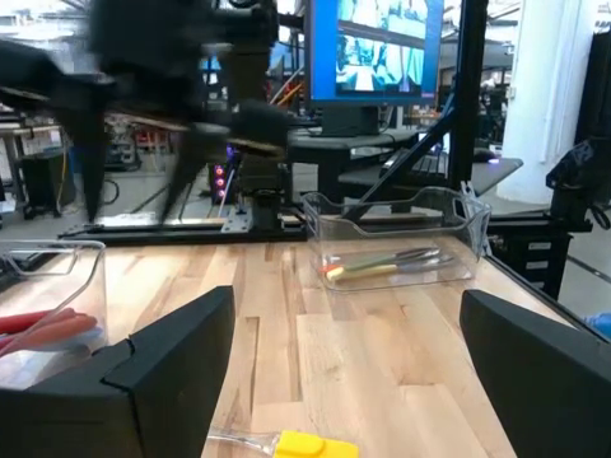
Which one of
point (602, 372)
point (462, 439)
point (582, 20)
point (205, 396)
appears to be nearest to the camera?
point (602, 372)

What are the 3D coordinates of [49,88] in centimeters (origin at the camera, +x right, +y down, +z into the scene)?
(-15.2, -8.3, 24.5)

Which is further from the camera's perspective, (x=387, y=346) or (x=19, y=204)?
(x=19, y=204)

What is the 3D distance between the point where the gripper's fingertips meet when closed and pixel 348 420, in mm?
258

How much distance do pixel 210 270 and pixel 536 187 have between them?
3646 millimetres

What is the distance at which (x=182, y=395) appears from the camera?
75 mm

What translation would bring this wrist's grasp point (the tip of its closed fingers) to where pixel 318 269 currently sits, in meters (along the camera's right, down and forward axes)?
(0.008, 0.038, 0.488)

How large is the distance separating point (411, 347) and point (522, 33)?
381.1cm

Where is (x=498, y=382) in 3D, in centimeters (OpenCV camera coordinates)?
(4.2, 3.4, 8.9)

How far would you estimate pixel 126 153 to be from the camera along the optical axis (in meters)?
4.251

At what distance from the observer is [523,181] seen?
3584 mm

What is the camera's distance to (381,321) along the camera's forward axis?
0.469 m

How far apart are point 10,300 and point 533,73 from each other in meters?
3.896

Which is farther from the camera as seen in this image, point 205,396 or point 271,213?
point 271,213

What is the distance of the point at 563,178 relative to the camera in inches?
30.70

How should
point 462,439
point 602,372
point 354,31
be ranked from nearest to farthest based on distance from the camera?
1. point 602,372
2. point 462,439
3. point 354,31

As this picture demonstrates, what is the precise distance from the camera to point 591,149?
719mm

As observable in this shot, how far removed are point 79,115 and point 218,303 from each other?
0.217m

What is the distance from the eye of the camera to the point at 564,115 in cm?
337.0

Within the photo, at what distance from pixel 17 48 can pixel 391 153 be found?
87.5 cm

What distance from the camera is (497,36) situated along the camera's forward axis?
3990 mm

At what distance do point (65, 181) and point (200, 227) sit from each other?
3.228 m

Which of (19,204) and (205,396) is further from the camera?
(19,204)

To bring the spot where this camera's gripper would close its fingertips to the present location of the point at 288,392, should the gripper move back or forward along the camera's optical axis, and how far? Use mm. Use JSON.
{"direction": "forward", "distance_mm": 253}

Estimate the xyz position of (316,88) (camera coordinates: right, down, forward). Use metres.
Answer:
(0.024, -0.309, 0.910)

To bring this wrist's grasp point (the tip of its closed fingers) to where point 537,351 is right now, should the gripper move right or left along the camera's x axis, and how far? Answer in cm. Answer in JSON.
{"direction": "right", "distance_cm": 3.2}

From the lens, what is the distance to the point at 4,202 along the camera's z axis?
11.113ft
